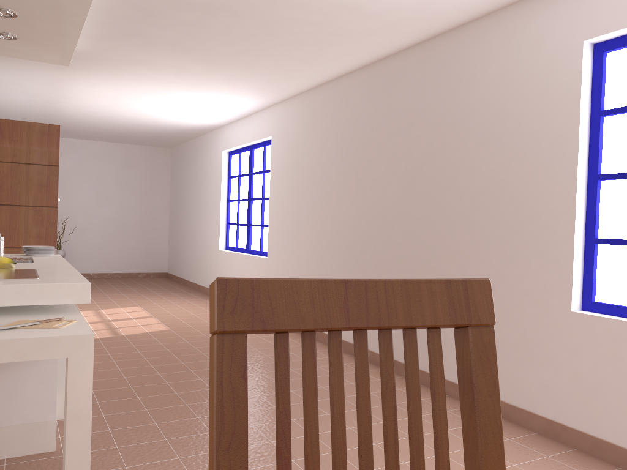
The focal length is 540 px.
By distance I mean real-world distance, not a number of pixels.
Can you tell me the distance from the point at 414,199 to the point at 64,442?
2.78 meters

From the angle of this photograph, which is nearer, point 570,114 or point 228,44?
point 570,114

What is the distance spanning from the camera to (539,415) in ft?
9.98

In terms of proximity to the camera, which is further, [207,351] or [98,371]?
[207,351]

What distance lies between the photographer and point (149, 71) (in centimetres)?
507

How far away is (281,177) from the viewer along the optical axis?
6.08 metres

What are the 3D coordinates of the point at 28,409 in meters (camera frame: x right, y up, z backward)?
(-1.32, -0.81, -2.52)

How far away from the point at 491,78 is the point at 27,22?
2991mm

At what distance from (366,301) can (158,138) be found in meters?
9.16

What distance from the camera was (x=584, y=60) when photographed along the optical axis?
9.43ft

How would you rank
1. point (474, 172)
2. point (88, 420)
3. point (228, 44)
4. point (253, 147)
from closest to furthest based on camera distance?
point (88, 420), point (474, 172), point (228, 44), point (253, 147)

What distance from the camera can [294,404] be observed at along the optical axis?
338cm

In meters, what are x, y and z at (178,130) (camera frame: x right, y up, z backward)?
(-2.08, 1.61, -8.36)

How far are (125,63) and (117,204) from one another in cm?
562

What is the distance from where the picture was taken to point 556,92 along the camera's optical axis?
300 cm

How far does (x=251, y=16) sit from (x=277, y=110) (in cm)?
260

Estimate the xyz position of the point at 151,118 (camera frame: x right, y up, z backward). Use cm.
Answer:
(-222, 160, -743)

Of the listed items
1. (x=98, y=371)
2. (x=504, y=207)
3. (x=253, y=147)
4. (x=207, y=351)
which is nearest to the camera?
(x=504, y=207)

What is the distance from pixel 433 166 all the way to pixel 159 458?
258 centimetres

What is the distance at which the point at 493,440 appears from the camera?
2.03 feet

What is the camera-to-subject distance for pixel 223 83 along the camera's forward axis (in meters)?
5.42

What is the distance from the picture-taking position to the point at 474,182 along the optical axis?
11.5 feet

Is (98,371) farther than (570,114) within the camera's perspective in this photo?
Yes
